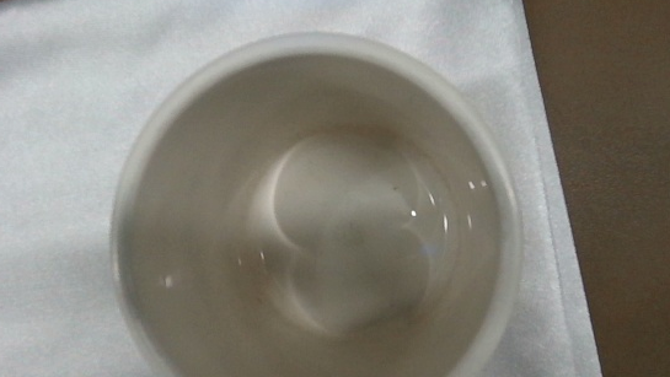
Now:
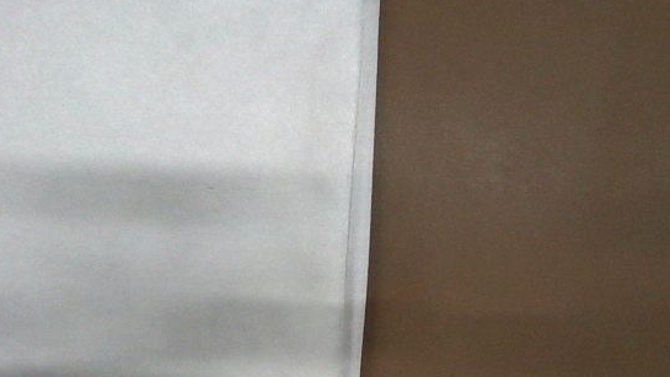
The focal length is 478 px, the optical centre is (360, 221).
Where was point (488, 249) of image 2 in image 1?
out of view
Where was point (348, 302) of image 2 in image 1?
out of view
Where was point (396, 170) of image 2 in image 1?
[625, 322]
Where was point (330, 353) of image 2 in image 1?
out of view
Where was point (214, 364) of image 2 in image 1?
out of view
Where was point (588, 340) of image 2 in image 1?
out of view
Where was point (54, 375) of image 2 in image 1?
out of view
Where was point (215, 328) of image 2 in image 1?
out of view
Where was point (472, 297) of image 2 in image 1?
out of view
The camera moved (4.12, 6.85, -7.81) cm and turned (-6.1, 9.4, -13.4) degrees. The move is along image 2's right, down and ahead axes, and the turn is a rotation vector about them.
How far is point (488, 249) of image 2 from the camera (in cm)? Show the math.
Match in image 1: out of view, so can't triangulate
Estimated depth ~ 28.7 cm
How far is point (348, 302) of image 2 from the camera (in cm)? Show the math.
Match in image 1: out of view, so can't triangulate
Estimated depth ~ 27.6 cm
